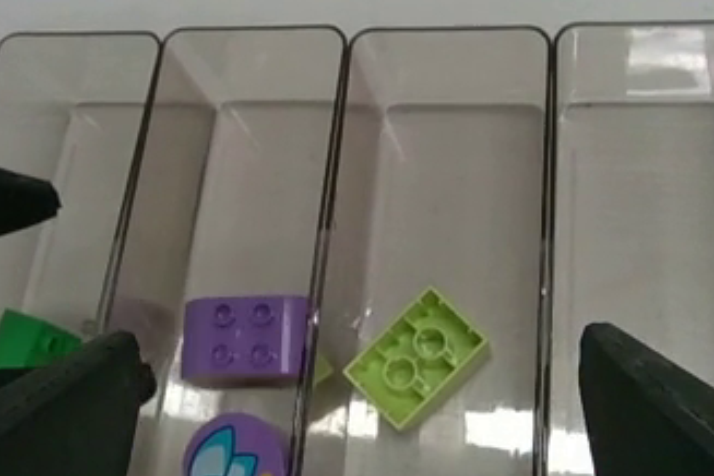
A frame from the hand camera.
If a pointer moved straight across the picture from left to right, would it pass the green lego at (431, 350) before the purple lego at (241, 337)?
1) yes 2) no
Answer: 2
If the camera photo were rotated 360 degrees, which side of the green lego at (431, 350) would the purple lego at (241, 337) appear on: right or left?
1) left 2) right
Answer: 1
